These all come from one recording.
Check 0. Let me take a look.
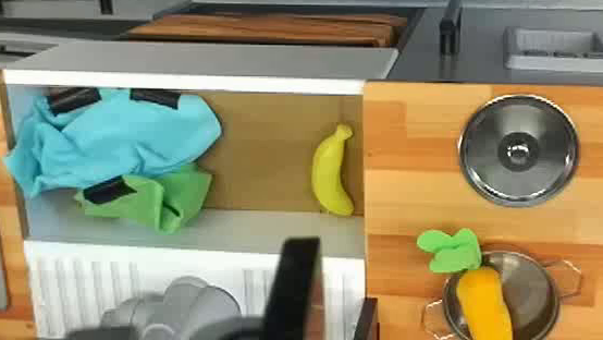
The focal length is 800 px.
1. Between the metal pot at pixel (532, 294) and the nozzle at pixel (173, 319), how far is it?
310 millimetres
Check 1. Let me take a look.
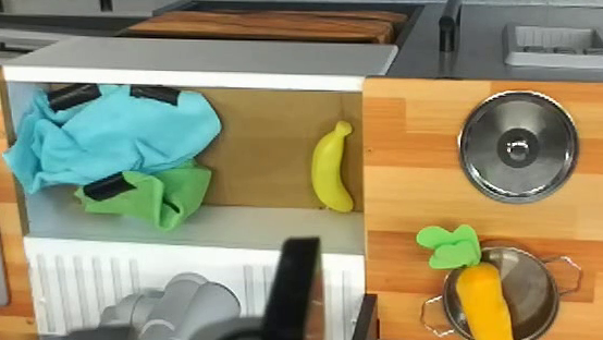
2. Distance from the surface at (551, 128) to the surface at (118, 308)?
410 millimetres
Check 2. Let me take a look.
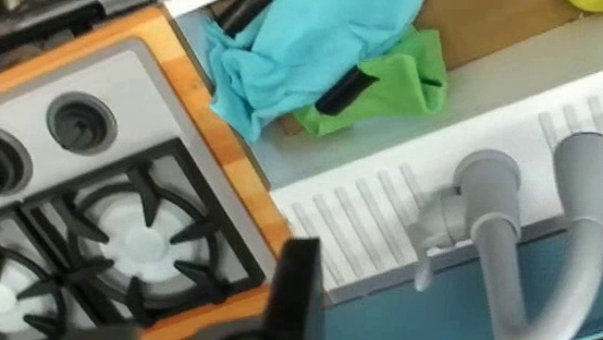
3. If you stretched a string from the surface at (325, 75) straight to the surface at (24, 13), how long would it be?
556 millimetres
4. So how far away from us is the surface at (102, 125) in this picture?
601 millimetres
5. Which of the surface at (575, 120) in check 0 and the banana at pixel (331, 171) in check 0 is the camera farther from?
The banana at pixel (331, 171) in check 0
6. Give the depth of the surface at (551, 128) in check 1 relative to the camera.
618 millimetres
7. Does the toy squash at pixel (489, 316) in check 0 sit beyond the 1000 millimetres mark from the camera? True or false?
False
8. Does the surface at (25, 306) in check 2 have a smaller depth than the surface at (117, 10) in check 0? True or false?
True
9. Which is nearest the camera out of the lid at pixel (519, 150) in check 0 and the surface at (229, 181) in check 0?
The lid at pixel (519, 150) in check 0
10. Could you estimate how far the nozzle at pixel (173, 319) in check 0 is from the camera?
711 millimetres
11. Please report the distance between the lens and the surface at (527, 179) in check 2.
596 millimetres
